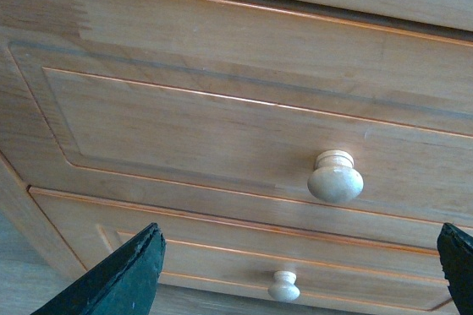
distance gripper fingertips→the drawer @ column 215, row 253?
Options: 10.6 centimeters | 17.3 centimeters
17.3 centimeters
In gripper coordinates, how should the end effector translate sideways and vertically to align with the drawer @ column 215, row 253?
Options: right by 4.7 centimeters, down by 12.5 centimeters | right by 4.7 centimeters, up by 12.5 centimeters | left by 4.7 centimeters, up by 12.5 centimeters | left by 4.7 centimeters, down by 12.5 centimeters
left by 4.7 centimeters, down by 12.5 centimeters
